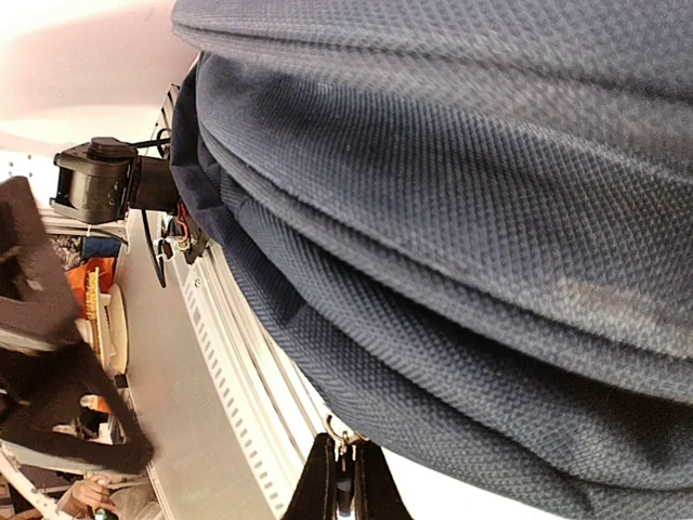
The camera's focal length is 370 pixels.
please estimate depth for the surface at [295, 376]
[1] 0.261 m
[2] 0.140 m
1
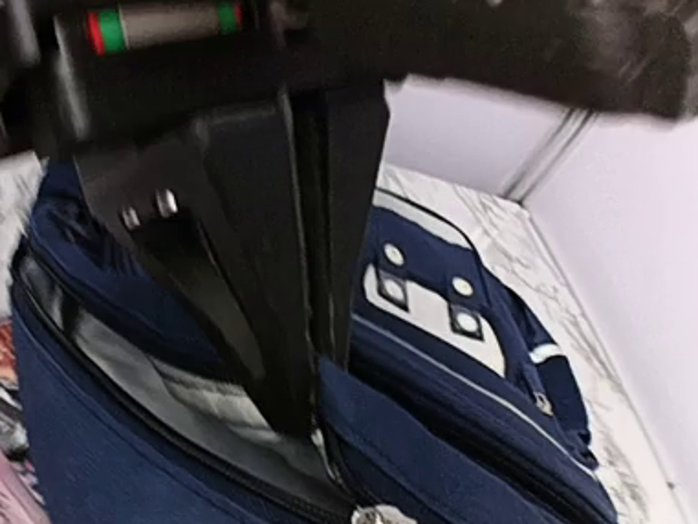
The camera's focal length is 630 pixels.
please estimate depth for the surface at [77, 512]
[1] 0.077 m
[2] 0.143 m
2
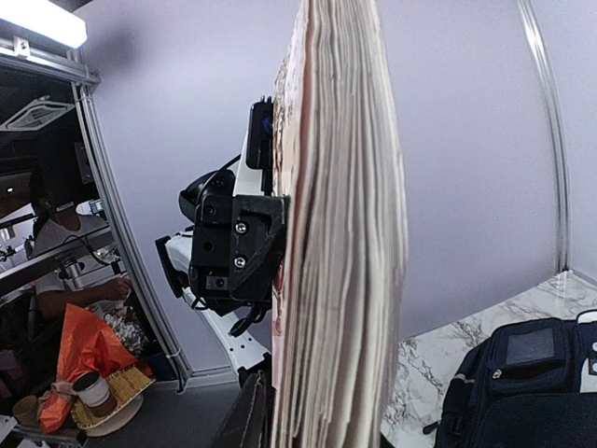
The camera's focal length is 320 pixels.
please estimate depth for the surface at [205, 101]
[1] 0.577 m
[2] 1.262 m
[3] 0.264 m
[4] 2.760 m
1
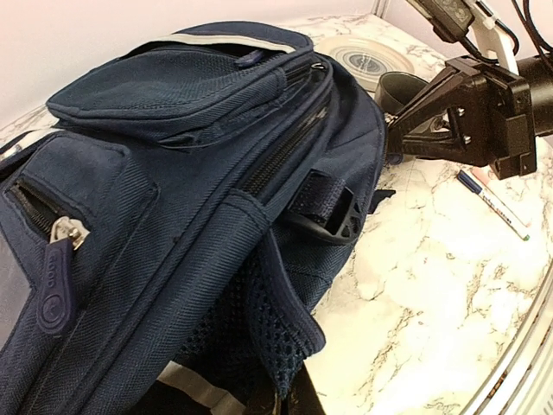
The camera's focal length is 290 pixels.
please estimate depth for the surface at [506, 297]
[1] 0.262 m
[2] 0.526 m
1
